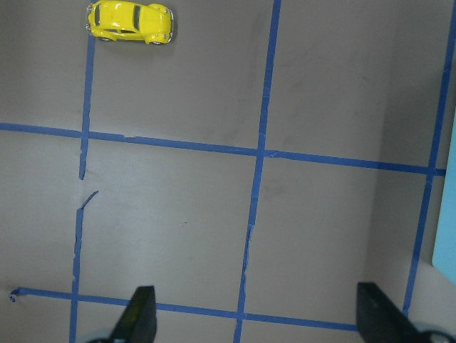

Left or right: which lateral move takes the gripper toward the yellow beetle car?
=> left
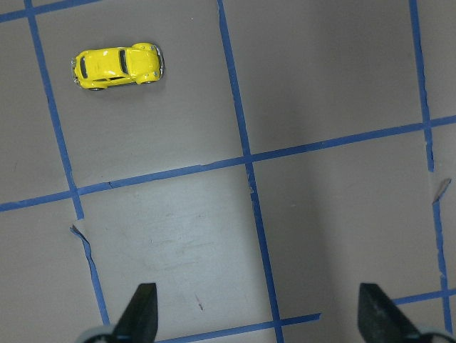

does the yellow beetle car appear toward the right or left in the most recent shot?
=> left
